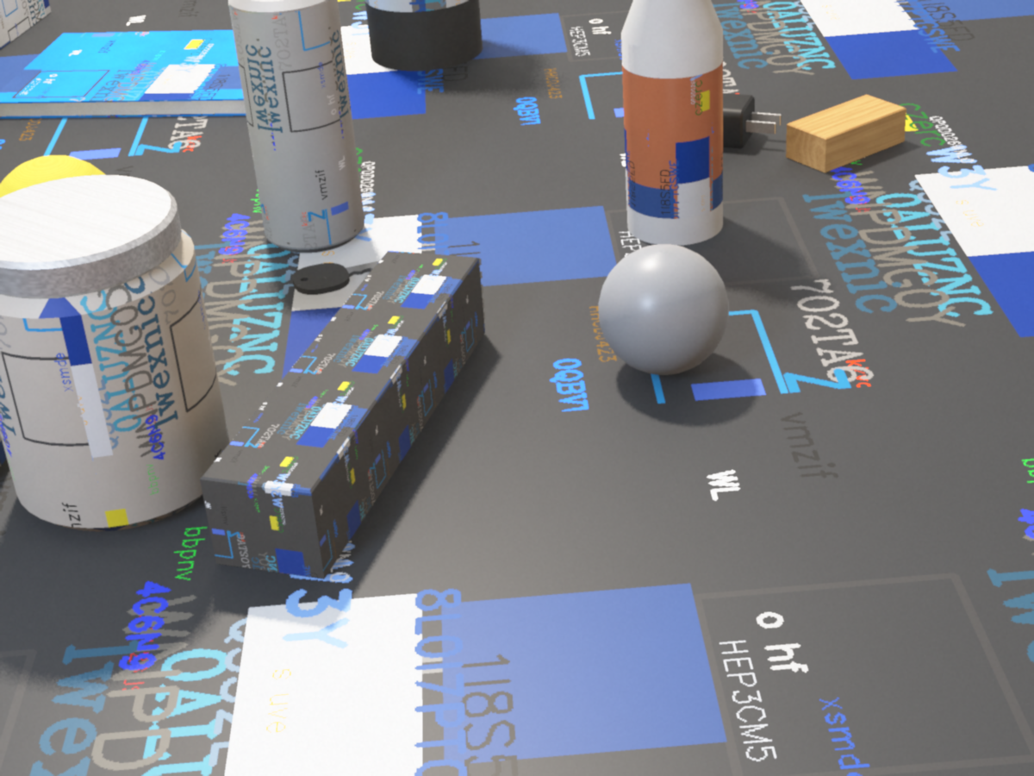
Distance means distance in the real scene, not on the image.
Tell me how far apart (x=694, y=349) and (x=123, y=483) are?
242mm

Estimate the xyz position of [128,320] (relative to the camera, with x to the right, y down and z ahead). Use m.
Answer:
(-0.142, -0.025, 0.601)

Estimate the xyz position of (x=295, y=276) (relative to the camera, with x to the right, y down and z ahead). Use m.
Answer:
(-0.111, -0.056, 0.823)

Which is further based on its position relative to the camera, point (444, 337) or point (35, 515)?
point (444, 337)

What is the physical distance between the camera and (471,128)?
98.6cm

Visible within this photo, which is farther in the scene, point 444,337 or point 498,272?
point 498,272

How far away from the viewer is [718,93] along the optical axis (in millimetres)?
803

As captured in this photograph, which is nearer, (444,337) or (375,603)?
(375,603)

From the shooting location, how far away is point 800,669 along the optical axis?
55.1 centimetres

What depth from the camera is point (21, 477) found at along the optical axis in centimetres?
64.2

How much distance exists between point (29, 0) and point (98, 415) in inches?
27.40

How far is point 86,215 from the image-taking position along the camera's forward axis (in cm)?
61.8

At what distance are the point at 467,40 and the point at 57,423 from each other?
0.545 metres

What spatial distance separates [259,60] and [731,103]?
0.921 feet

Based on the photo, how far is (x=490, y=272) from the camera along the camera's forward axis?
81.9 centimetres

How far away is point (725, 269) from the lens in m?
0.806

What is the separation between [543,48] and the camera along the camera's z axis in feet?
3.612
